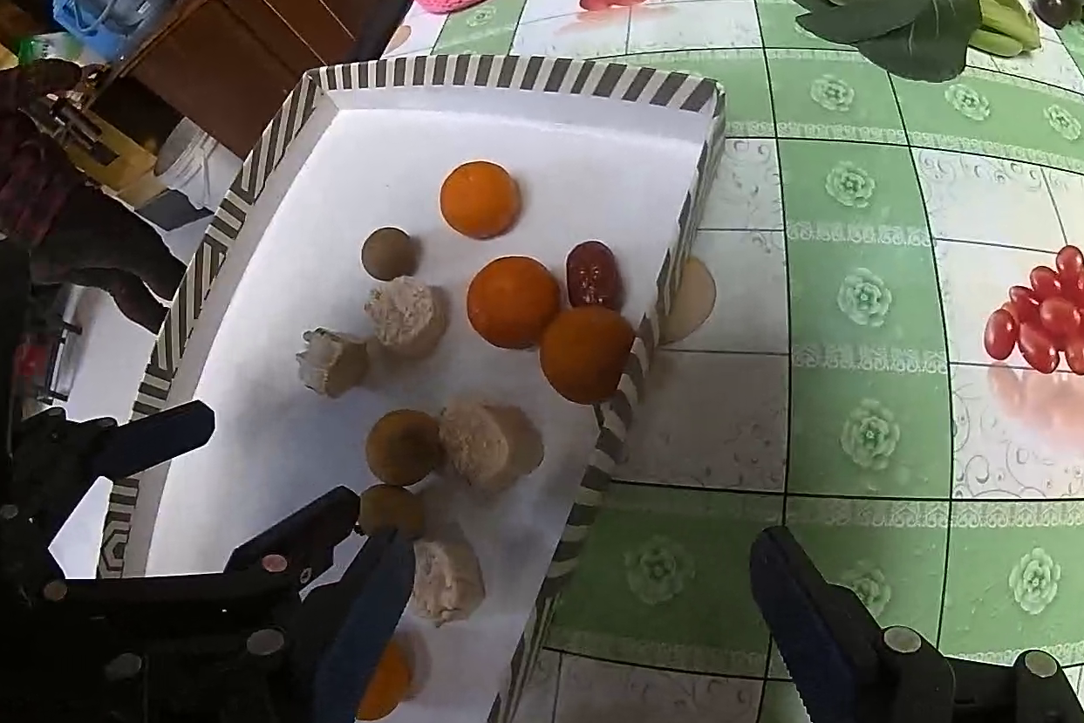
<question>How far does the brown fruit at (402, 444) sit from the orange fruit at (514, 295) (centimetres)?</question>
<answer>The distance is about 6.4 cm.</answer>
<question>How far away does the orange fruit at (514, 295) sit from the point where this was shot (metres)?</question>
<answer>About 0.172 m.</answer>
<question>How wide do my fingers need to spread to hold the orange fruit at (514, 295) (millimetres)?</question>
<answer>Around 30 mm across.</answer>
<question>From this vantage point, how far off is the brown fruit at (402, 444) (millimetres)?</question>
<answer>Looks like 178 mm.</answer>
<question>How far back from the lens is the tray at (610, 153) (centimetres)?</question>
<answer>Its depth is about 20.9 cm.</answer>
